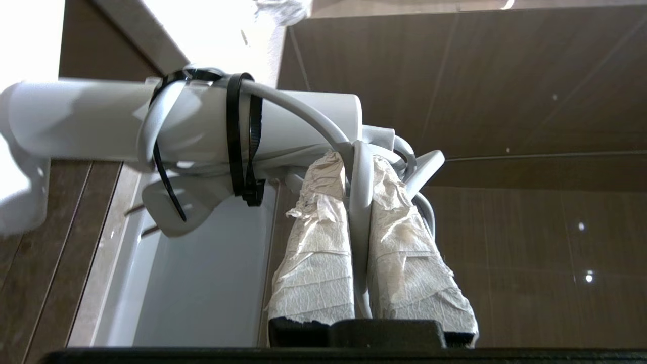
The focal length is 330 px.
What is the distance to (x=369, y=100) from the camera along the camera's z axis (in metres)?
0.79

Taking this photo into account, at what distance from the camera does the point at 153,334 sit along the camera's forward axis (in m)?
0.59

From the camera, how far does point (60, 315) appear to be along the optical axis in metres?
0.48

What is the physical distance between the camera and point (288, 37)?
2.055 feet

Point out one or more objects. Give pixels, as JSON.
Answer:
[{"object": "white hair dryer", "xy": [101, 118]}]

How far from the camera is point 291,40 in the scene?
63.2 centimetres

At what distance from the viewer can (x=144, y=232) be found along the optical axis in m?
0.57
